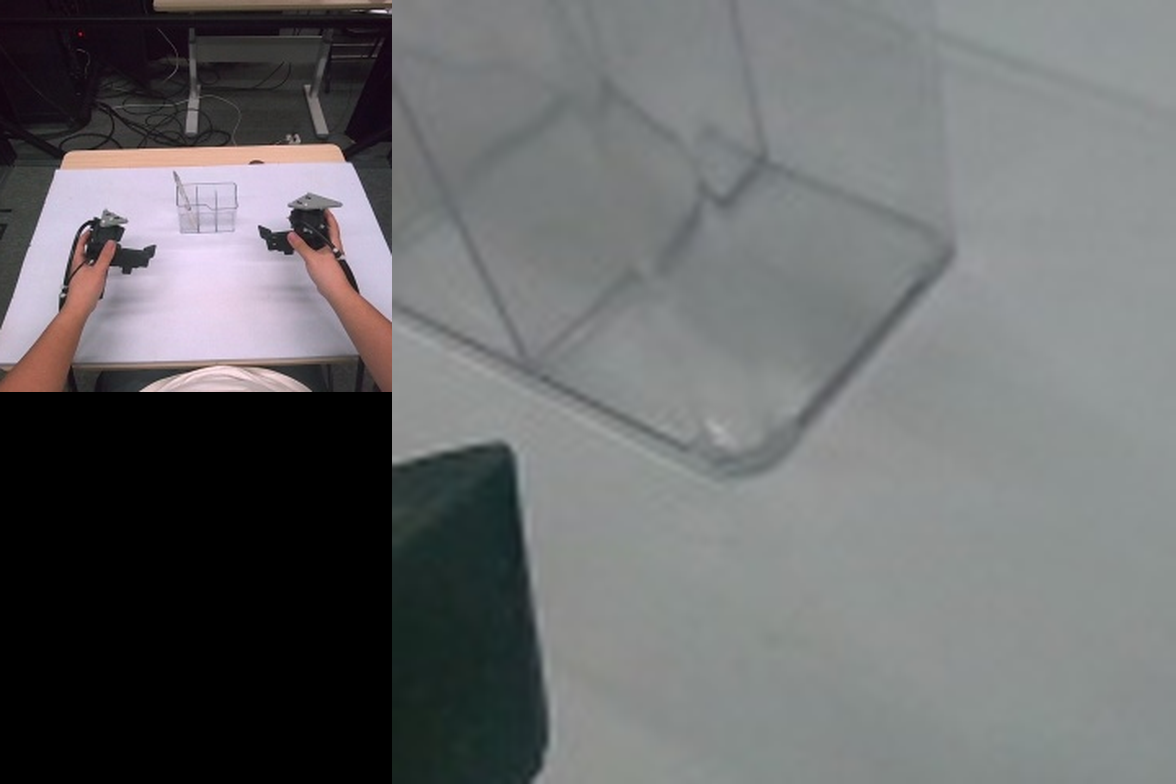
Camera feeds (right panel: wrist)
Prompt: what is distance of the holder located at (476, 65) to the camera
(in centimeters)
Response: About 16.9cm

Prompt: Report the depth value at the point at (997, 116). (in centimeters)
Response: About 25.3cm

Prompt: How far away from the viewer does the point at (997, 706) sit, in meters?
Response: About 0.176m

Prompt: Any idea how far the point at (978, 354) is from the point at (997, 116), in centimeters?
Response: About 6.0cm

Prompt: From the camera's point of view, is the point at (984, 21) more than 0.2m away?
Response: Yes

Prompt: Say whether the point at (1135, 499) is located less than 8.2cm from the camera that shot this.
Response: No

